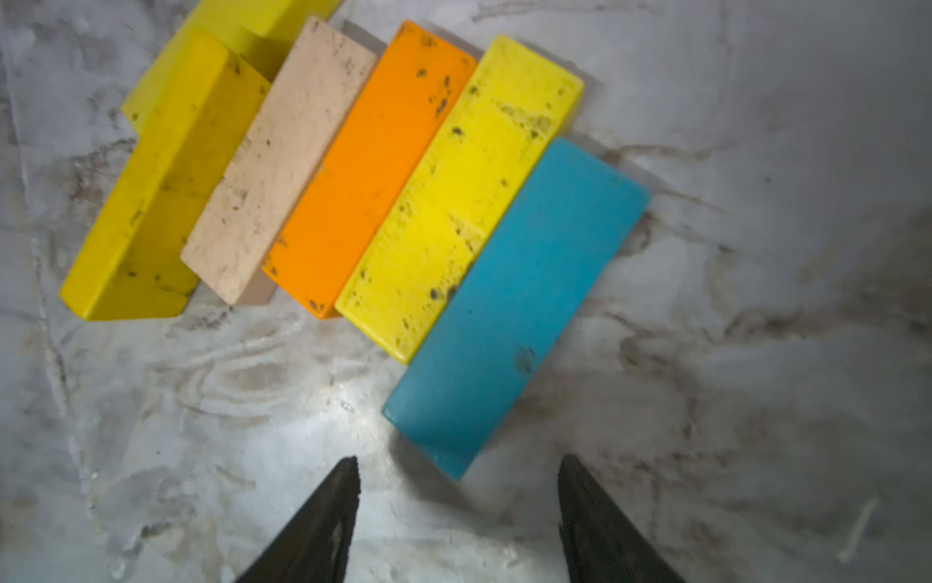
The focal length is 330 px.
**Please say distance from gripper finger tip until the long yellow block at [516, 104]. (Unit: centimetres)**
The long yellow block at [516, 104] is 10.0 cm away.

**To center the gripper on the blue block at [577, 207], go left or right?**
Easy: right.

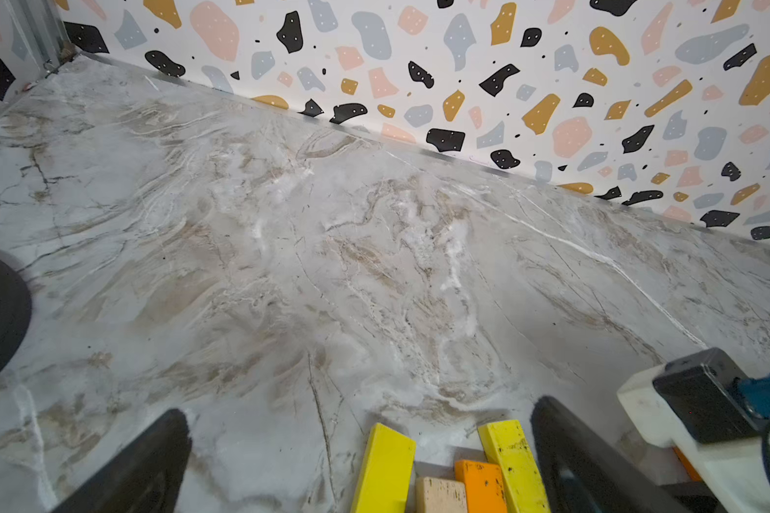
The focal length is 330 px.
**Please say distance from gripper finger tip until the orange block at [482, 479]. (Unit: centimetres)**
The orange block at [482, 479] is 18.8 cm away.

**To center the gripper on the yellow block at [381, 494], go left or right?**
Easy: right.

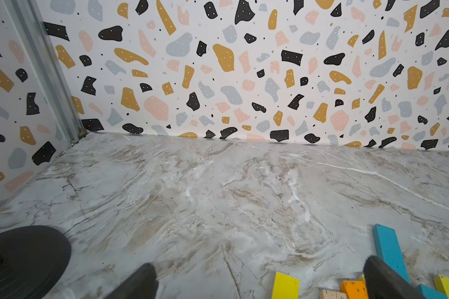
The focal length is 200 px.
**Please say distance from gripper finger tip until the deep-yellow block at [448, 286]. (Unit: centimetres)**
The deep-yellow block at [448, 286] is 32.9 cm away.

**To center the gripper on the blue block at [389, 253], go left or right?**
Easy: right.

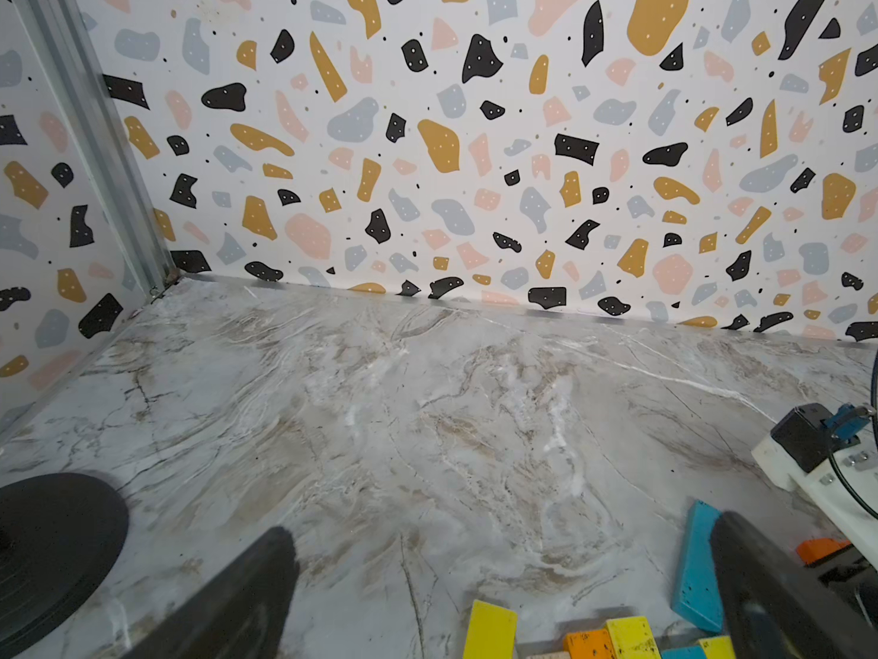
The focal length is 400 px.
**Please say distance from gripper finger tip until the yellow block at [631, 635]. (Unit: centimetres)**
The yellow block at [631, 635] is 23.8 cm away.

